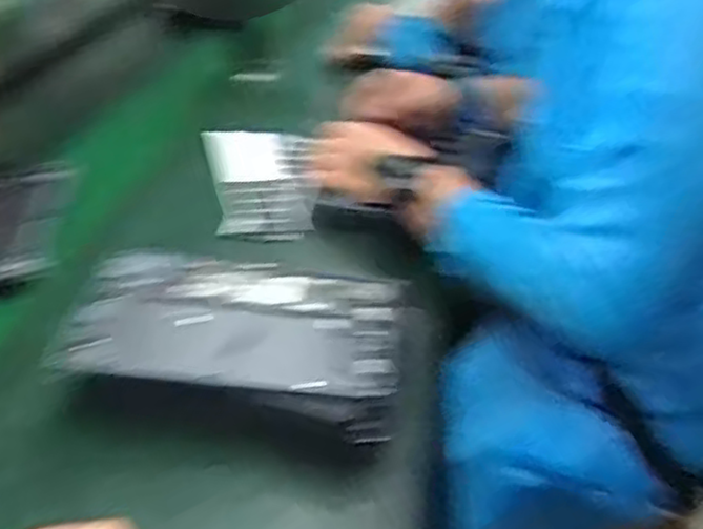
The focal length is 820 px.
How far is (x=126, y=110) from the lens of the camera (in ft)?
3.88

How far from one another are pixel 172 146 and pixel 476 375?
0.51 m

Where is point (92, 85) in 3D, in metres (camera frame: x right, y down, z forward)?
(-0.406, -0.281, 1.283)

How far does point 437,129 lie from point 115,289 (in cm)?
59.5

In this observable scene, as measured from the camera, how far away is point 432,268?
829mm

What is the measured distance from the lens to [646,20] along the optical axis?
2.483ft

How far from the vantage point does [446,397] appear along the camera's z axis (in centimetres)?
91.5

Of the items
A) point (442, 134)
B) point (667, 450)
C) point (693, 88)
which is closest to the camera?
point (693, 88)

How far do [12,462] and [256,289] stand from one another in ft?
0.81

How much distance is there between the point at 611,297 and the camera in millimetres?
746

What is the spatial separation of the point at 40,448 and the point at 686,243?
577mm

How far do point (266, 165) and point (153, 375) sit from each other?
0.46m

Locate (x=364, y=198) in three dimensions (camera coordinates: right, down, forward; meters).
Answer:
(0.014, -0.072, 0.883)

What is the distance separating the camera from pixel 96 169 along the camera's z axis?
1086 mm

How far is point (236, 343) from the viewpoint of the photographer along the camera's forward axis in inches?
27.77

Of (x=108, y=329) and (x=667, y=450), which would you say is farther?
(x=667, y=450)

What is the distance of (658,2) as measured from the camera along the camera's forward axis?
2.459 ft

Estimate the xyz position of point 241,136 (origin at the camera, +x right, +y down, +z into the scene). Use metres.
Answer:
(-0.151, -0.175, 1.116)

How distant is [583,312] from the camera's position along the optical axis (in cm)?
74.4

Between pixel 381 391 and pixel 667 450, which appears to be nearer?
pixel 381 391

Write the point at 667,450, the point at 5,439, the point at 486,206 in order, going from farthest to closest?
the point at 667,450
the point at 486,206
the point at 5,439

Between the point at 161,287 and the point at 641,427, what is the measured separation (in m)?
0.54

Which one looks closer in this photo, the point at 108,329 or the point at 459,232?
the point at 108,329
